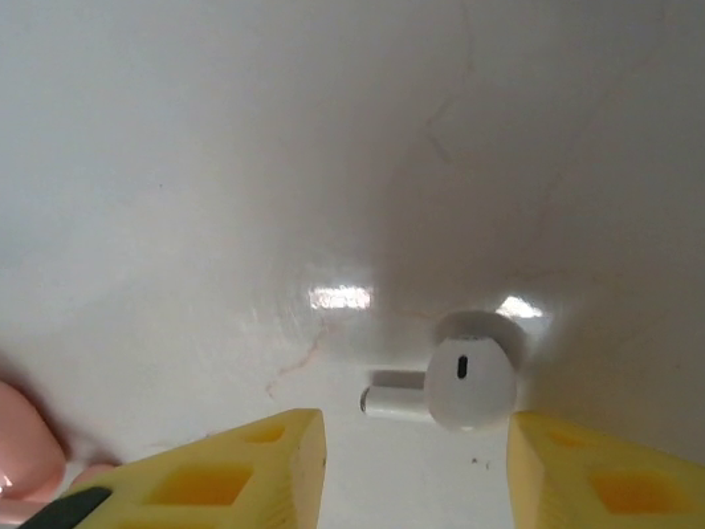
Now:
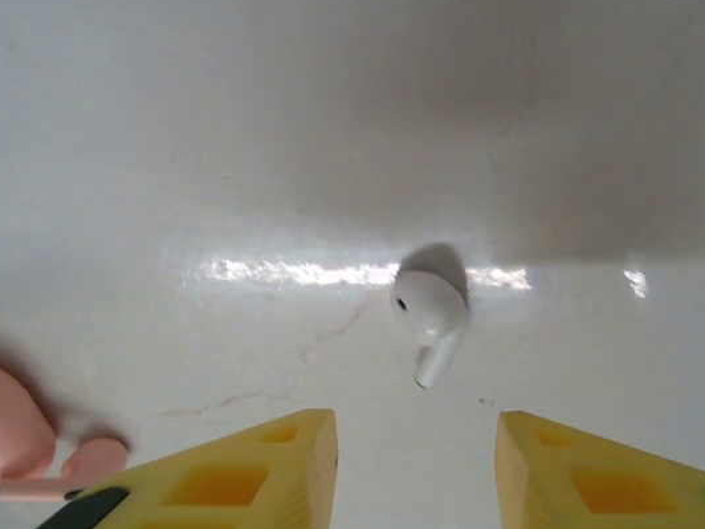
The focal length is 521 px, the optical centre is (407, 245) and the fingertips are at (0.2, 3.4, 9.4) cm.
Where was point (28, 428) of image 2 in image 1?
[33, 448]
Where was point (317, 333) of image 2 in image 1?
[280, 365]
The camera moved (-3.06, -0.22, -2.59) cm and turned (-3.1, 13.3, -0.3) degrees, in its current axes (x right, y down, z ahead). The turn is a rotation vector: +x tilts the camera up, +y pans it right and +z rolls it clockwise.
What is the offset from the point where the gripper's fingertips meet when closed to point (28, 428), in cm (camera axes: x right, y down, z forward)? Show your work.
Match in image 1: (33, 448)
Lens distortion: small
Without the rotation = (33, 448) rotated by (3.1, -13.3, 0.3) degrees = (-181, 456)
Parallax in x = -181 - 28 = -209 px
Pixels from centre = -181 - 407 = -588 px
Depth = (focal length * move right - pixels from centre * move ahead) / parallax = (521 * (-3.06) - (-588) * (-2.59)) / (-209) = (-1594.26 - 1522.92) / (-209) = -3117.18 / (-209) = 14.9 cm
Right of the camera: about -11.0 cm
Down from the camera: about 5.3 cm
From the fingertips = (right, down, depth) - fingertips = (-11.0, 5.3, 14.9) - (0.2, 3.4, 9.4) = (-11.2, 1.9, 5.5) cm
If I closed now, would that point be between the fingertips? no
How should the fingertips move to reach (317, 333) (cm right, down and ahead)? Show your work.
Match in image 1: (280, 365)
Lens distortion: small
Without the rotation = (280, 365) rotated by (3.1, -13.3, 0.3) degrees = (143, 344)
Parallax in x = 143 - 317 = -174 px
Pixels from centre = 143 - 407 = -264 px
Depth = (focal length * move right - pixels from centre * move ahead) / parallax = (521 * (-3.06) - (-264) * (-2.59)) / (-174) = (-1594.26 - 683.76) / (-174) = -2278.02 / (-174) = 13.1 cm
Right of the camera = (x - centre x) * depth / focal length = (317 - 407) * 13.1 / 521 = -2.3 cm
Down from the camera = (y - centre y) * depth / focal length = (333 - 245) * 13.1 / 521 = 2.2 cm
From the fingertips = (right, down, depth) - fingertips = (-2.3, 2.2, 13.1) - (0.2, 3.4, 9.4) = (-2.5, -1.2, 3.7) cm
If I closed now, would that point be between the fingertips? no
